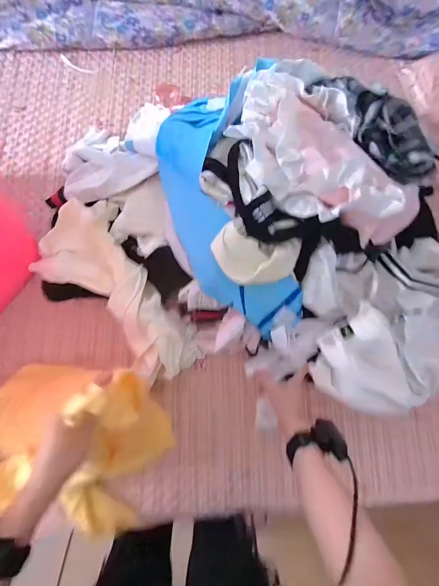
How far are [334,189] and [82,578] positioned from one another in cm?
97.4

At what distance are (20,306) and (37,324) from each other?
59mm

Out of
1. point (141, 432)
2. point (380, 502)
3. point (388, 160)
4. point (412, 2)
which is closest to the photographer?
point (388, 160)

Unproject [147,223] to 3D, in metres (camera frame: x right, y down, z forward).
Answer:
(-0.153, -0.148, 0.605)

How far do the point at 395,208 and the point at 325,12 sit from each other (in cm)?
71.8

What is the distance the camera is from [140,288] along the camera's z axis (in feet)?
1.92

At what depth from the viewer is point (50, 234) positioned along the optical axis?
0.58m

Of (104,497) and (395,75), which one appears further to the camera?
(395,75)

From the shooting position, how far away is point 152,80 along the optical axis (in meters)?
0.81

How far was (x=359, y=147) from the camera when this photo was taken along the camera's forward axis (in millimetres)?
518

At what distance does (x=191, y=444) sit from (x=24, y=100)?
0.97 metres

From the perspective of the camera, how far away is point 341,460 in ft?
1.45

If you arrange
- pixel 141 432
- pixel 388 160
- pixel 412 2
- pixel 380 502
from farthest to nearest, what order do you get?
pixel 412 2
pixel 380 502
pixel 141 432
pixel 388 160

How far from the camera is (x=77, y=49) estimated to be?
0.81 metres

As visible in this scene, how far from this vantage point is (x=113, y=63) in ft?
2.67

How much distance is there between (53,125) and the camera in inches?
29.50

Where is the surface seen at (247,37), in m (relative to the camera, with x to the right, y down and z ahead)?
(0.088, -0.798, 0.887)

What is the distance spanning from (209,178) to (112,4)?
71.6 cm

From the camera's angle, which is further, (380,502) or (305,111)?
(380,502)

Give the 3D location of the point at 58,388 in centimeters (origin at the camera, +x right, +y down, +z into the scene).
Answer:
(-32.5, 19.3, 57.3)

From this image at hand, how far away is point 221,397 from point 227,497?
200mm

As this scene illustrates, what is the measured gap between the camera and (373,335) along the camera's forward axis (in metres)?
0.56

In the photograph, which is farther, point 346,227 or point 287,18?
point 287,18
